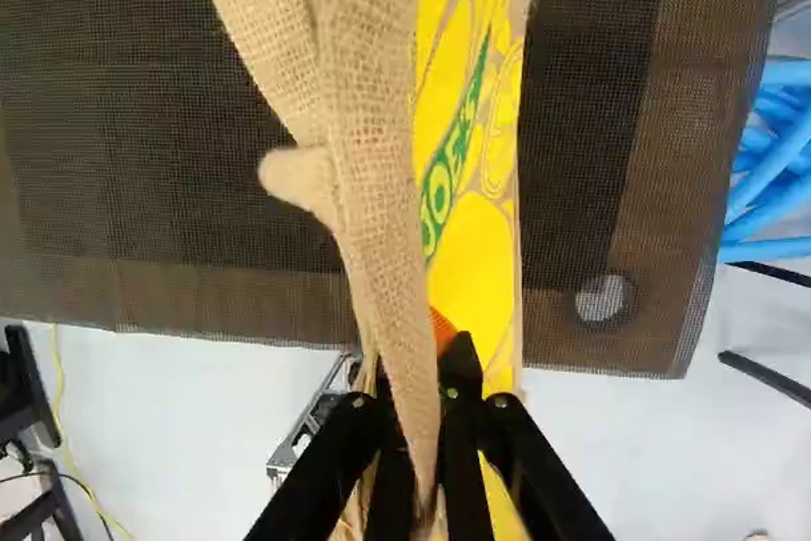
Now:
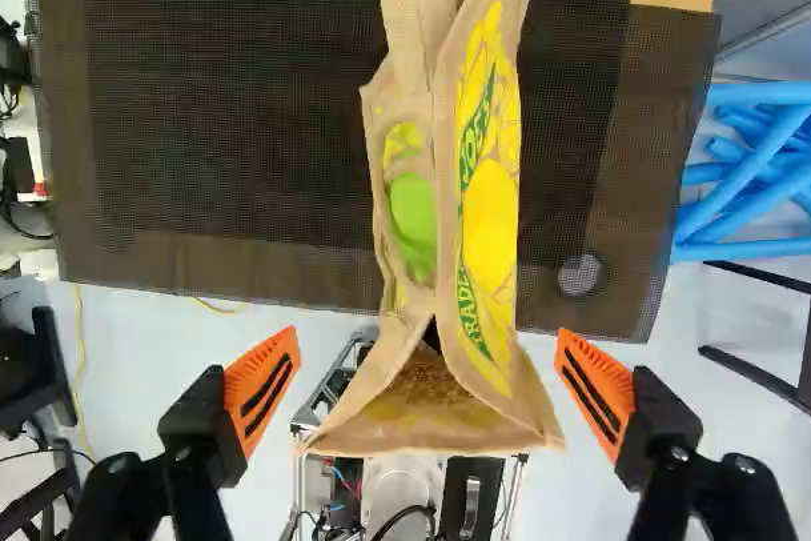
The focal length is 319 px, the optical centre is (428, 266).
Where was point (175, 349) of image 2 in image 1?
[155, 370]
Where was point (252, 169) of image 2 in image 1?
[193, 180]
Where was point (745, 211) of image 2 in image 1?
[773, 206]
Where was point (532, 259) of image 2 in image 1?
[543, 281]
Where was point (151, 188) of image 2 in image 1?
[77, 207]
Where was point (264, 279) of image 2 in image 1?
[217, 312]
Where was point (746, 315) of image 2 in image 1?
[771, 317]
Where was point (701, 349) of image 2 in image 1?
[721, 355]
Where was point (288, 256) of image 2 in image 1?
[244, 285]
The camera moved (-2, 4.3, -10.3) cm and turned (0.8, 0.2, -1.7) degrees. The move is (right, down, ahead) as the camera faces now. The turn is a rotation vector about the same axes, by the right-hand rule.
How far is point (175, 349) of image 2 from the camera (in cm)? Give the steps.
Match in image 1: (155, 370)
Lens distortion: small
Corrected for the turn = (155, 370) rotated by (-0.8, -0.2, 1.7) degrees = (149, 367)
Shift in x = 149 - 175 = -26 px
Pixels from centre = 149 - 428 = -279 px
Depth = (focal length * move right - pixels from centre * move ahead) / shift = (319 * (-2) - (-279) * (-10.3)) / (-26) = (-638 - 2873.7) / (-26) = -3511.7 / (-26) = 135.1 cm
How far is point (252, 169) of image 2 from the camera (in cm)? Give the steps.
Match in image 1: (193, 180)
Lens distortion: small
Corrected for the turn = (193, 180) rotated by (-0.8, -0.2, 1.7) degrees = (195, 178)
Shift in x = 195 - 252 = -57 px
Pixels from centre = 195 - 428 = -233 px
Depth = (focal length * move right - pixels from centre * move ahead) / shift = (319 * (-2) - (-233) * (-10.3)) / (-57) = (-638 - 2399.9) / (-57) = -3037.9 / (-57) = 53.3 cm
